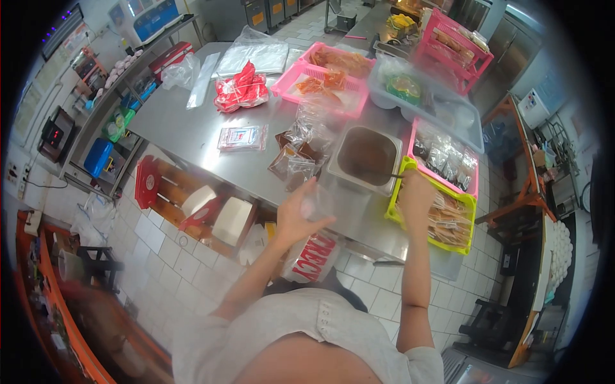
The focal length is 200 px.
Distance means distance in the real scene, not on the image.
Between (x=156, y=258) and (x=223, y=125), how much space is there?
118.5 cm

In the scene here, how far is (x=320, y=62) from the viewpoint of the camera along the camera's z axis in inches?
25.33

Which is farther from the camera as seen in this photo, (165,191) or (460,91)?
(165,191)

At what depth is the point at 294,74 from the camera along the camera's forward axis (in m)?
0.62

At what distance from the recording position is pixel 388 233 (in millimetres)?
490

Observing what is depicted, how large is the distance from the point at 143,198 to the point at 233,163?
0.55 meters

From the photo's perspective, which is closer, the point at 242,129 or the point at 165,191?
the point at 242,129

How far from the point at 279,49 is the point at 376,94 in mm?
486

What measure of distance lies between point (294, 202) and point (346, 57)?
2.193 ft

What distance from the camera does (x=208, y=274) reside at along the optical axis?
1.17 m

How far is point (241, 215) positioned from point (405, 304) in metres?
0.70

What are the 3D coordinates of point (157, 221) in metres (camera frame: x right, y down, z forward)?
(-1.143, 0.181, 1.220)

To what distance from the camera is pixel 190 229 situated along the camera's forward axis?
2.733ft

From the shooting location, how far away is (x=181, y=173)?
0.90 m

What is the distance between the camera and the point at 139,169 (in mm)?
698

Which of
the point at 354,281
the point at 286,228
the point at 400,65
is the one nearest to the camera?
the point at 286,228

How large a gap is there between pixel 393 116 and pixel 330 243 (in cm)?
52.0

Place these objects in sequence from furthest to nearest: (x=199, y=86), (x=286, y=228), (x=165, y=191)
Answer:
1. (x=165, y=191)
2. (x=199, y=86)
3. (x=286, y=228)

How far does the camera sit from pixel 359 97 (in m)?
0.60

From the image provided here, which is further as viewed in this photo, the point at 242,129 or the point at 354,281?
the point at 354,281

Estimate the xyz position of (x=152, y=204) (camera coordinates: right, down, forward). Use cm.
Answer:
(-80.8, 3.3, 82.6)

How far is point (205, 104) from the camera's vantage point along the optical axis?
625 mm

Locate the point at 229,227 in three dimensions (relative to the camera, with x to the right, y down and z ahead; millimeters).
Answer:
(-302, 118, 759)
